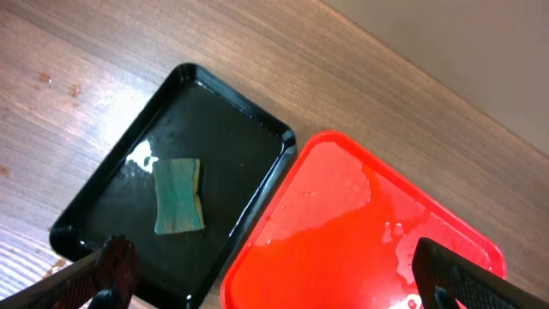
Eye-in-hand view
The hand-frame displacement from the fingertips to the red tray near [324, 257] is 7.1cm right, 23.8cm down and 22.7cm forward.
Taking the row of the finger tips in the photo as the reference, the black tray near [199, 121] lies above it.
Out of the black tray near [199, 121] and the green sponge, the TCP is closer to the green sponge.
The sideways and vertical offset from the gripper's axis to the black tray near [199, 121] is 10.6cm left and 5.6cm down.
